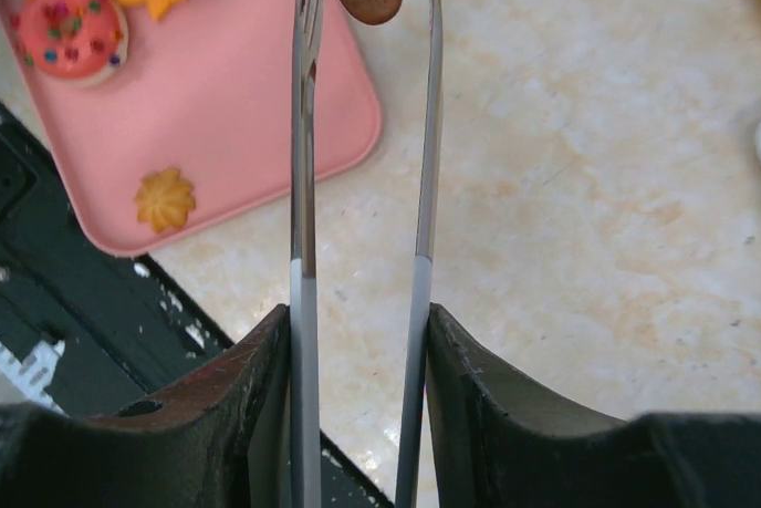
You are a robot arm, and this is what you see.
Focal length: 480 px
In centimetres, what are the coordinates of the sprinkled donut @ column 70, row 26 in a camera-aligned frame (x right, y down, z forward) whose origin is the gripper's fingertip point?
(-19.2, -16.1, 15.5)

